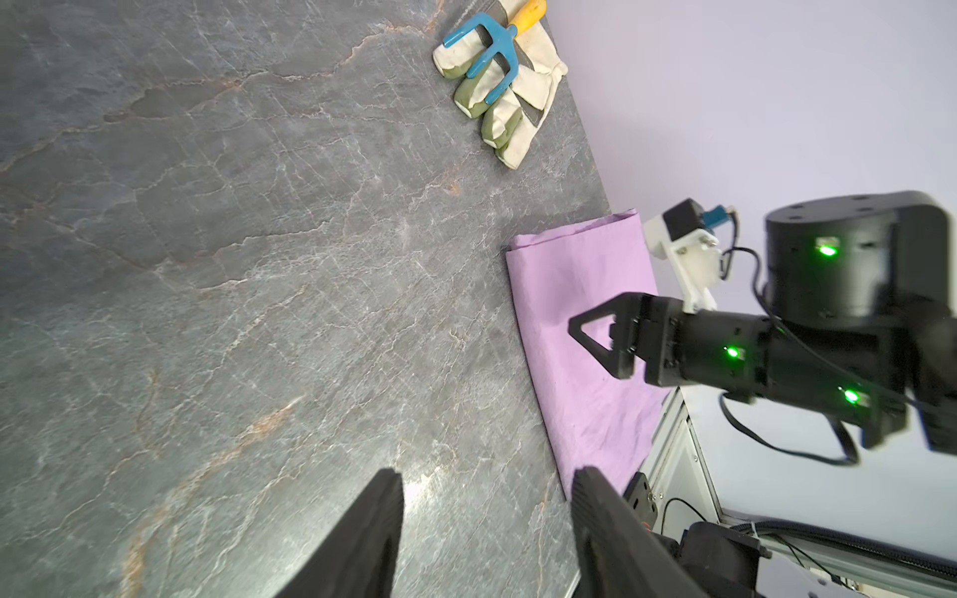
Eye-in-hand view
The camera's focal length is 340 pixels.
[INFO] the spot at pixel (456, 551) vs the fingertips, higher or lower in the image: lower
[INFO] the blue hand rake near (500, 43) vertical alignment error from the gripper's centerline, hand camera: up: 15.6 cm
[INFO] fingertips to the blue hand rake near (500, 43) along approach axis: 40.8 cm
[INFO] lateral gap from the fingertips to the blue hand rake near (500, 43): right: 2.2 cm
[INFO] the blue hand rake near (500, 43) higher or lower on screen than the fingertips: higher
